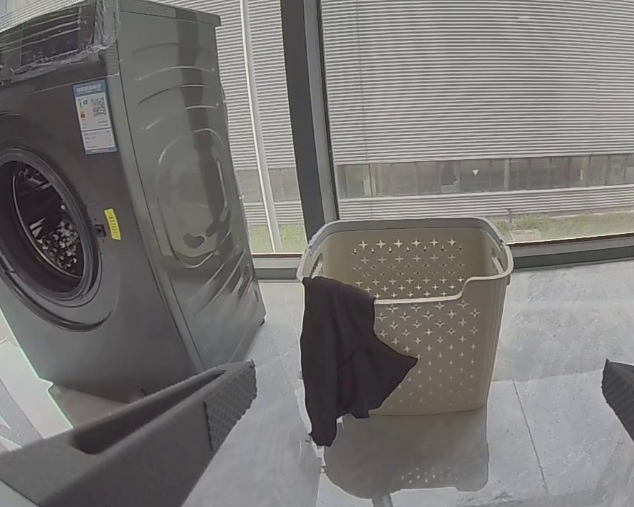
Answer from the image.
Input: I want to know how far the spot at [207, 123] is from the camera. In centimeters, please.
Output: 80.0 cm
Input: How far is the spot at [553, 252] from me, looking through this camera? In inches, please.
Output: 43.2 in
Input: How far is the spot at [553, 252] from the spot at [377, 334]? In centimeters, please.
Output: 82.4 cm
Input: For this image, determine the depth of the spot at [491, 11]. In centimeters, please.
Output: 83.0 cm
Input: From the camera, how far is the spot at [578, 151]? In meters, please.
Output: 0.964 m
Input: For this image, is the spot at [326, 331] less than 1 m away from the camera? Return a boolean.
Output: true
